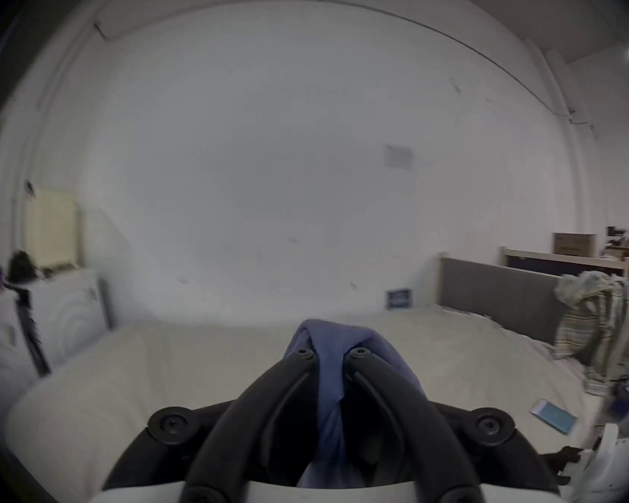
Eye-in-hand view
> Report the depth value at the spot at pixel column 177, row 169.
39.8 inches
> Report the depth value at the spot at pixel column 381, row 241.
47.7 inches
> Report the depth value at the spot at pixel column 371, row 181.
46.2 inches
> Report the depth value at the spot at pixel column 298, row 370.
3.1 inches
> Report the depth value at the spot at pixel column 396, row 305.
49.7 inches
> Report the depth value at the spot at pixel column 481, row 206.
51.6 inches
